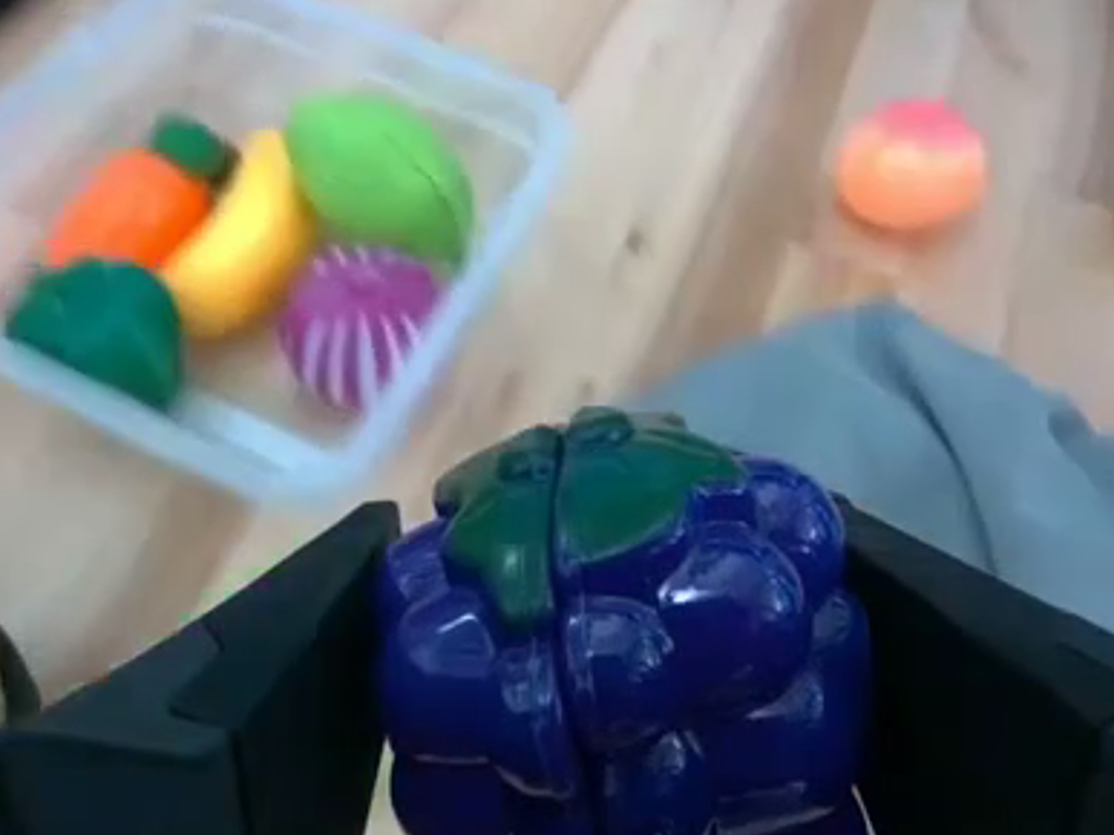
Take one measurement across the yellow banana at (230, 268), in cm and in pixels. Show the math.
Physical span ≈ 6.6 cm
Opposite edges: (188, 332), (293, 174)
Span in the image = √((293 − 188)² + (332 − 174)²) = 190 px
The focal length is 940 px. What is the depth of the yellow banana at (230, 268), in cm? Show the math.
Distance from the camera = focal length × physical span / span in the image = 940 × 6.6 / 190 = 32.7 cm
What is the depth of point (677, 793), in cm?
7.2
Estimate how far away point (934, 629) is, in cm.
7.6
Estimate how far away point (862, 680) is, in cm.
8.2
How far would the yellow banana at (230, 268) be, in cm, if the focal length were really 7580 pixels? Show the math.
Distance from the camera = focal length × physical span / span in the image = 7580 × 6.6 / 190 = 263.3 cm
